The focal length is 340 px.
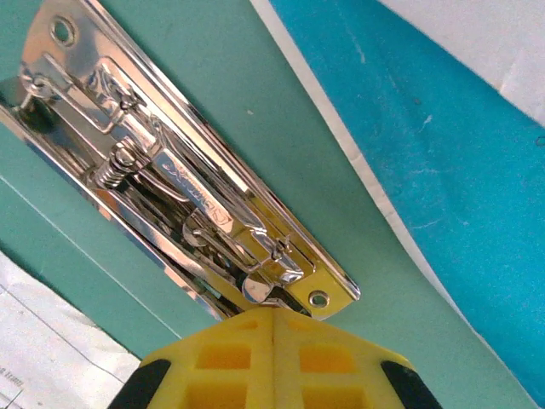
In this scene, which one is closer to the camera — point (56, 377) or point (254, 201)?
point (254, 201)

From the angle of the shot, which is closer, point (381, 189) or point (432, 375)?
point (381, 189)

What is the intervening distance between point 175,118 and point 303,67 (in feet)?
0.095

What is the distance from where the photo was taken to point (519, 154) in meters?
0.066

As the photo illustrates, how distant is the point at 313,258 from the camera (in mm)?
82

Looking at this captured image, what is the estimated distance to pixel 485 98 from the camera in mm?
63

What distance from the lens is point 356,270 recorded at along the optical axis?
83 mm

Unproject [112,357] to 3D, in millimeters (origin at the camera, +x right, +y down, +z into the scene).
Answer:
(-52, 50, 110)

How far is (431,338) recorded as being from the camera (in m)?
0.089

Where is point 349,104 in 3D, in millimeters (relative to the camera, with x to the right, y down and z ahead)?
(16, -20, 67)

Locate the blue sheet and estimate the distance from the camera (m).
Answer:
[443, 153], 0.068 m

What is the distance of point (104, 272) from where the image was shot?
96 millimetres

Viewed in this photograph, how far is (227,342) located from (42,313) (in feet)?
0.236

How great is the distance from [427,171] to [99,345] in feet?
0.361

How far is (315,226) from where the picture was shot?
8.0cm

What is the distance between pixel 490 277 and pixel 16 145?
120 millimetres

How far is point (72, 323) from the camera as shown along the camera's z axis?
10.5cm

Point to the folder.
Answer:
(256,77)

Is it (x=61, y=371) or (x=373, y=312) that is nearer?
(x=373, y=312)

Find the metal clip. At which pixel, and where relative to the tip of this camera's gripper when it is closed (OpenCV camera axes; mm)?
(197, 188), offset (-18, -37, -16)
